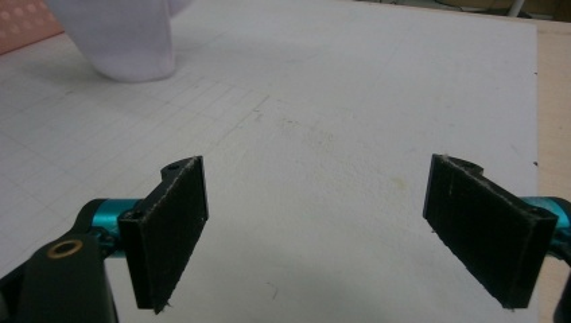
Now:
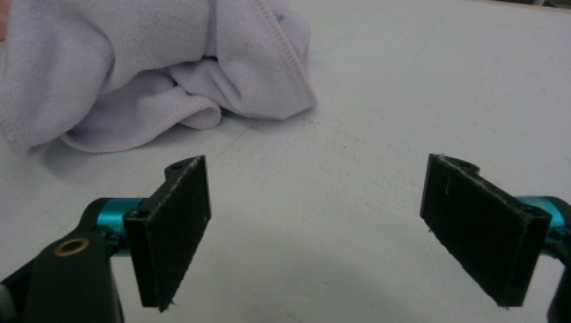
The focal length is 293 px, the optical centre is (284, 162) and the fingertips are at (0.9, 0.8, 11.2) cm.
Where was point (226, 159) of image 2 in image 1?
[213, 156]
